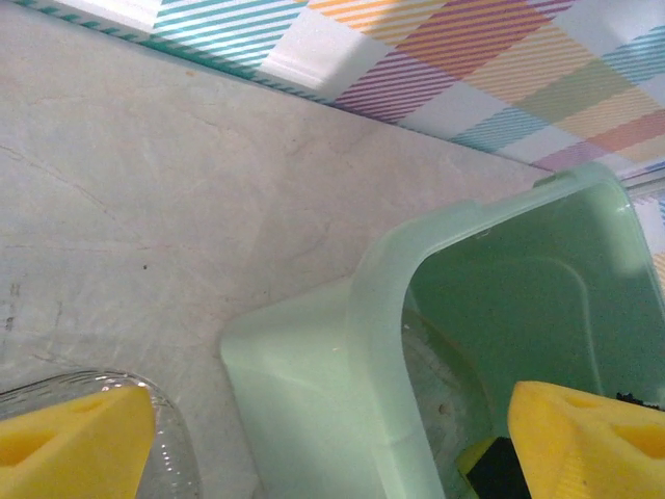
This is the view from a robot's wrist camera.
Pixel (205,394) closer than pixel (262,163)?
yes
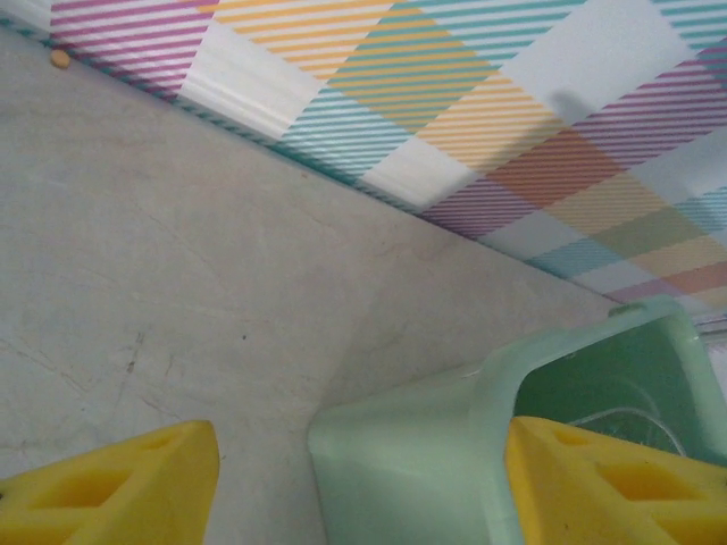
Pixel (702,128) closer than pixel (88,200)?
no
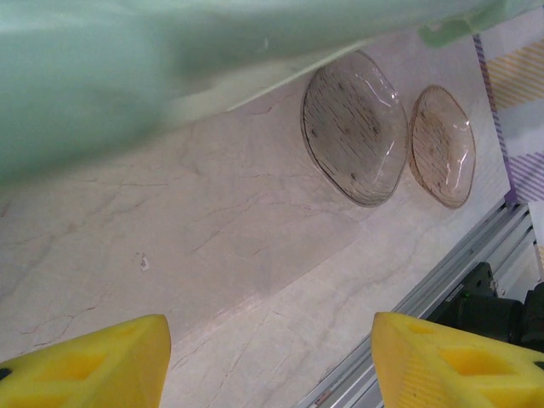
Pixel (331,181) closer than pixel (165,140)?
no
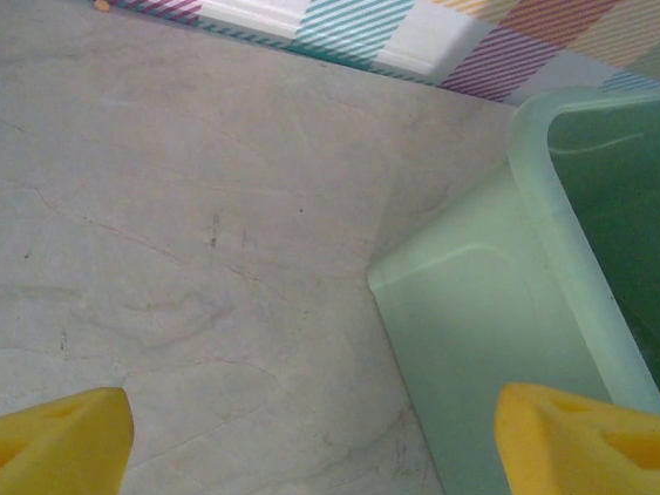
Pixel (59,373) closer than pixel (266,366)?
yes
